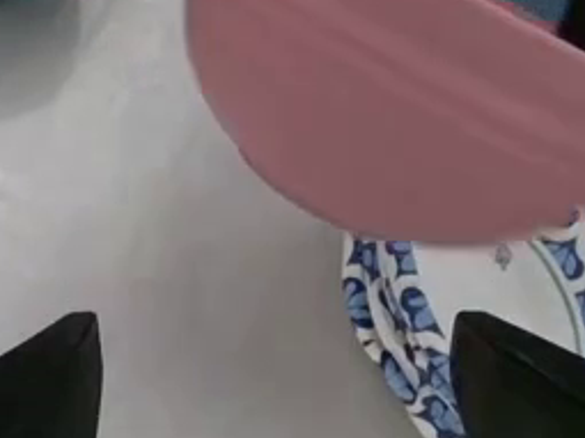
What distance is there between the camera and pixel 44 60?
1.294ft

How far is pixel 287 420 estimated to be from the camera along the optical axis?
1.204ft

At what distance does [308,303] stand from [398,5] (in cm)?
25.3

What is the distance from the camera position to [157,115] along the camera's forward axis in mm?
416

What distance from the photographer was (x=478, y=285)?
0.44 meters

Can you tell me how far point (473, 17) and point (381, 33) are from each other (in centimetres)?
2.1

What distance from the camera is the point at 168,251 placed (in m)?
0.38

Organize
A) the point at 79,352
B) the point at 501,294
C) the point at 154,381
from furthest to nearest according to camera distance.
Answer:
the point at 501,294, the point at 154,381, the point at 79,352

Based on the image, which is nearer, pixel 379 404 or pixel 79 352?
pixel 79 352

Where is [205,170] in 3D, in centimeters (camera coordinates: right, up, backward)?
(-5.0, 2.7, -41.5)

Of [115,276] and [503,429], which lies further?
[115,276]

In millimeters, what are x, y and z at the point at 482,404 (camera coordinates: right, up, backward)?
(24, -24, -99)

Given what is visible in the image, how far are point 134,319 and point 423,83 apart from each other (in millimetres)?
213

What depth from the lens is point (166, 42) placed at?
446 mm

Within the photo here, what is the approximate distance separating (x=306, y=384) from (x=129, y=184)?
138mm

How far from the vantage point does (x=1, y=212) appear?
0.34m

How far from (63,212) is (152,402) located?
10.3cm

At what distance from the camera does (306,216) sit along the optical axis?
17.23 inches

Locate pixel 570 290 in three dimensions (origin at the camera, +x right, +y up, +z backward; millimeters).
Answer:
(160, -42, -453)

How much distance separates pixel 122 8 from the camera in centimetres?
44.1

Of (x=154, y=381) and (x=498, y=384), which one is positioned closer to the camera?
(x=498, y=384)

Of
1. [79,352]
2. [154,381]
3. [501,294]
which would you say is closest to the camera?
[79,352]

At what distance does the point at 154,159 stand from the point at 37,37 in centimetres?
9.5
